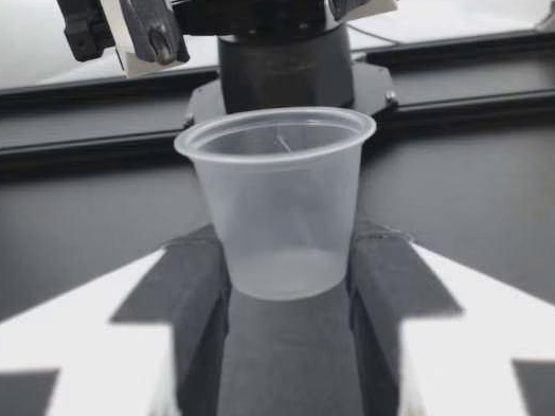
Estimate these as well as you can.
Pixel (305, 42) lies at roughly 56.8 cm from the camera.
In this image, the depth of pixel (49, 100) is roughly 79.0 cm.
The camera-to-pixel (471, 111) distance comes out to 60.3 cm.
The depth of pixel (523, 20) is 82.3 cm.
